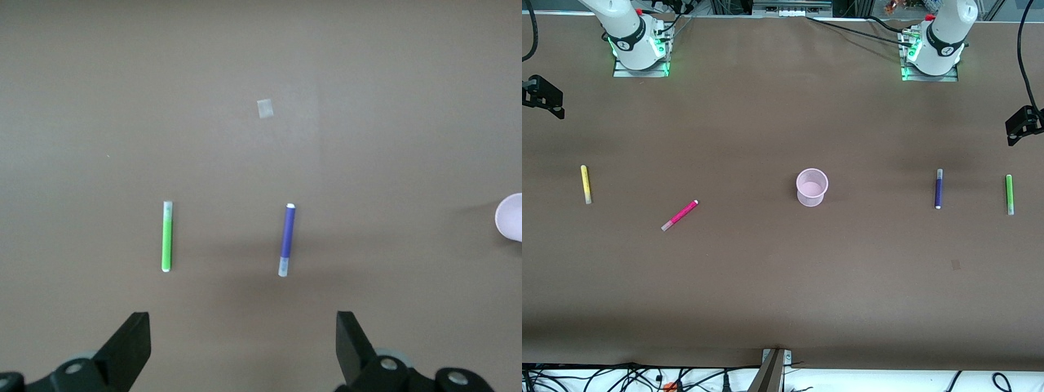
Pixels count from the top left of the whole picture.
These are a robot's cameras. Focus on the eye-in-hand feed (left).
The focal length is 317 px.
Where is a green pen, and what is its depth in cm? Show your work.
Position in the image: (168, 237)
Opposite edges: (166, 271), (168, 201)
Size in pixels = sqrt((168 - 166)**2 + (271 - 201)**2) = 70 px
Actual size ~ 13.1 cm
Depth = focal length * actual size / size in pixels = 317 * 13.1 / 70 = 59.3 cm
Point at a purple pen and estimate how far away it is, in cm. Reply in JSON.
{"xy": [286, 240], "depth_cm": 56.5}
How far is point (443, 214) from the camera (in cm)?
54.5
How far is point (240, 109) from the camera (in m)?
0.556
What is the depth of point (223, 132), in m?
0.563
